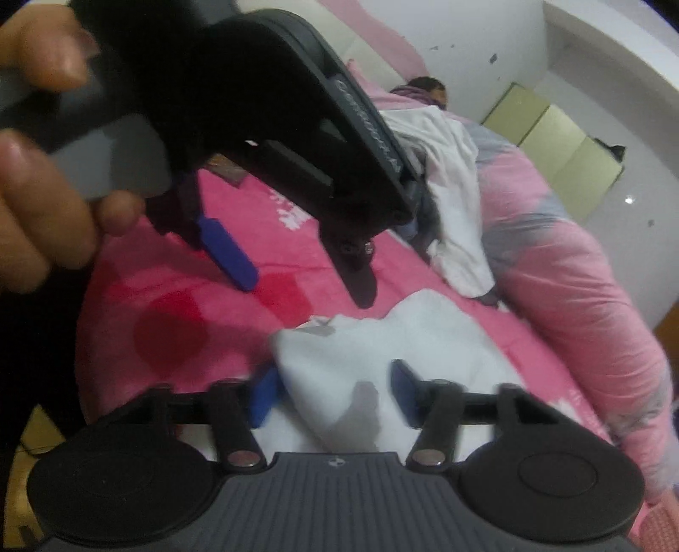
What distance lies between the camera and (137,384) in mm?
121

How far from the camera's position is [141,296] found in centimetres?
14.9

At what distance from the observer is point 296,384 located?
13.5cm

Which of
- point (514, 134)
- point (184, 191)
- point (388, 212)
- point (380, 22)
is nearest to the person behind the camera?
point (388, 212)

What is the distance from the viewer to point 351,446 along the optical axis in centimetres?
12.3

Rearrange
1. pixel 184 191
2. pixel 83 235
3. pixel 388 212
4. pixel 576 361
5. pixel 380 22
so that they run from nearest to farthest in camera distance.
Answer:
pixel 83 235
pixel 388 212
pixel 184 191
pixel 576 361
pixel 380 22

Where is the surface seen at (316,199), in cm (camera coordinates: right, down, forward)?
(-0.7, -3.1, 10.2)

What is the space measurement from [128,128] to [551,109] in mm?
2468

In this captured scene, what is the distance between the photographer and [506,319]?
62.9 cm

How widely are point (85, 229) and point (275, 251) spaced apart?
181mm

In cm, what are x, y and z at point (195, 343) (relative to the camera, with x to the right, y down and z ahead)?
(-7.1, 2.6, 14.8)

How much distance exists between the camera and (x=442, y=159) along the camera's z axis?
21.21 inches

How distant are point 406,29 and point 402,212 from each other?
149.3 cm

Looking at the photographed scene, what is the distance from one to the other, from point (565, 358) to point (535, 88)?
8.446 feet

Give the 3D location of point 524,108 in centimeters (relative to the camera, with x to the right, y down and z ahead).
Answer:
(134.1, -130.4, 169.5)

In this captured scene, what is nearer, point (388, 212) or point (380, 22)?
point (388, 212)

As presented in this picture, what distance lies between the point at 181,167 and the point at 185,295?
0.087 meters

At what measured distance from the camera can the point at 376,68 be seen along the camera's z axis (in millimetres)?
1062

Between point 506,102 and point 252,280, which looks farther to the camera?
point 506,102

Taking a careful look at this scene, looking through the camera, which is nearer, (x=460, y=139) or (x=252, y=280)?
(x=252, y=280)

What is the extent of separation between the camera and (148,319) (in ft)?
0.470

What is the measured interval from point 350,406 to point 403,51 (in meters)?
1.486

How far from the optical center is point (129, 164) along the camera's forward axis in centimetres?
7.5
